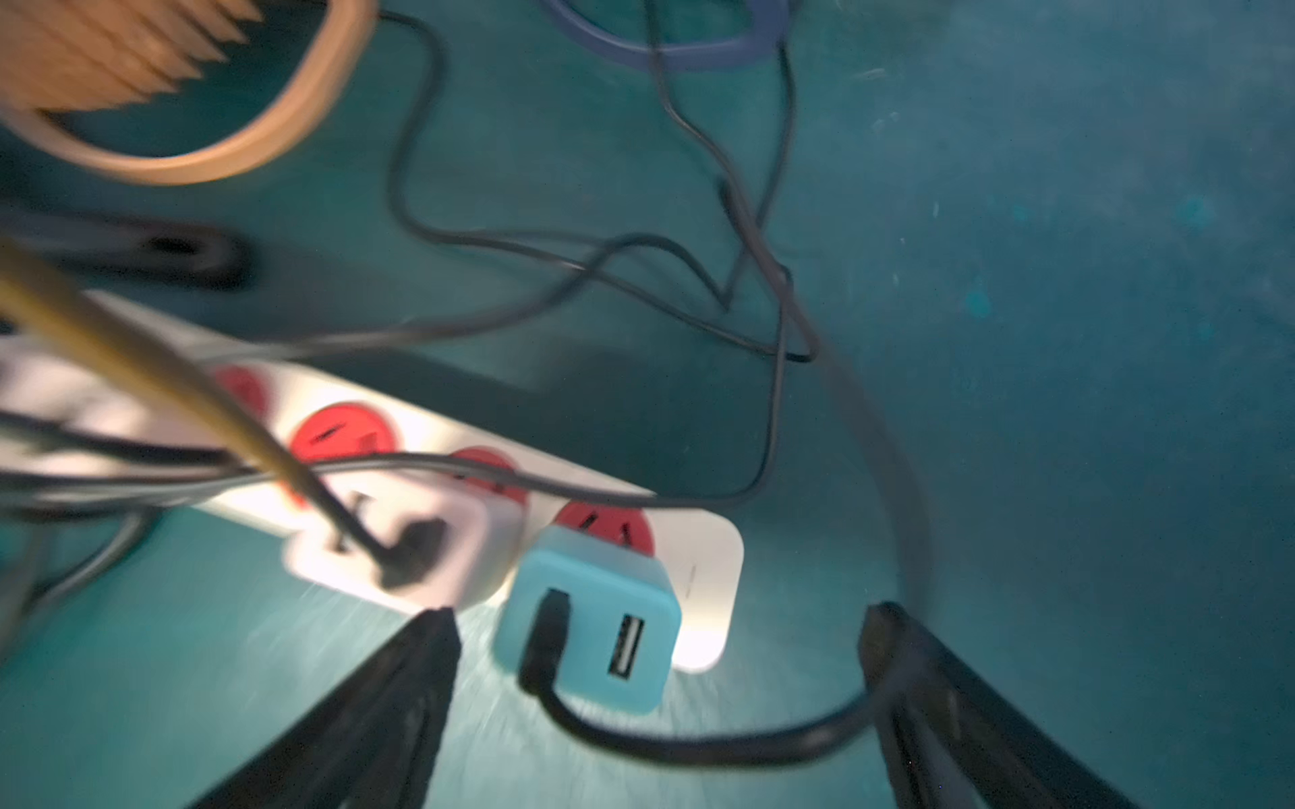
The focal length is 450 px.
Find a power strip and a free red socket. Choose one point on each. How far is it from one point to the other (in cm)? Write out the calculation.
Power strip: pixel (321, 414), depth ~ 14.8 cm
Free red socket: pixel (618, 526), depth ~ 15.3 cm
Difference across the image ~ 10.3 cm
Depth difference = 15.3 - 14.8 = 0.5 cm
Total distance = sqrt(difference across the image**2 + depth difference**2) = sqrt(10.3**2 + 0.5**2) = 10.3 cm
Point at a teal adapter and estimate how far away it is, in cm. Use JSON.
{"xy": [627, 616], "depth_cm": 11.3}
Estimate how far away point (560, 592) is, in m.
0.112
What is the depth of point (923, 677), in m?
0.077
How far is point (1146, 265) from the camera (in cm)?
21.5
